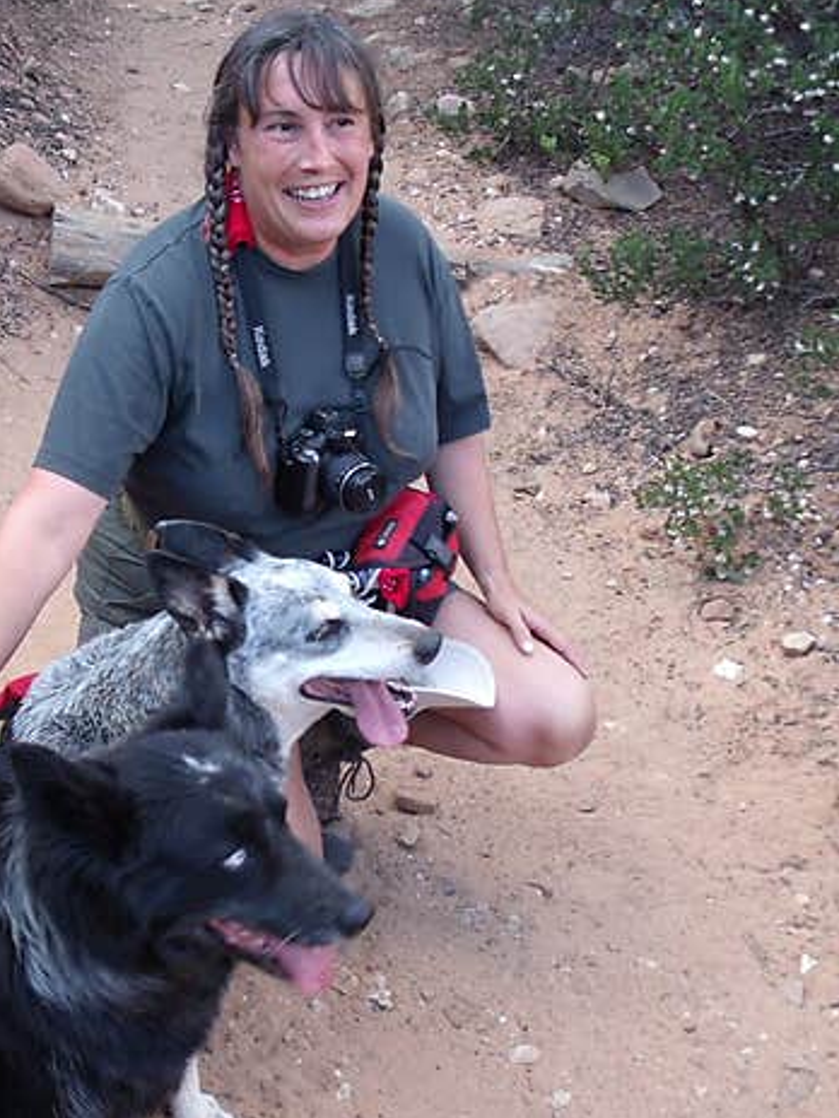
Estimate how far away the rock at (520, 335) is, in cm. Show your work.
Endpoints: (473, 330), (558, 330)
Real size ≈ 32.5 cm
Apparent size = 558 − 473 = 85 px
Focal length ≈ 1640 px
Depth = focal length × real size ÷ apparent size = 1640 × 32.5 ÷ 85 = 627.1 cm
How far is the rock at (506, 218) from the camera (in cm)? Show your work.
Endpoints: (474, 214), (544, 222)
Real size ≈ 29.4 cm
Apparent size = √((544 − 474)² + (222 − 214)²) = 70 px
Depth = focal length × real size ÷ apparent size = 1640 × 29.4 ÷ 70 = 688.8 cm
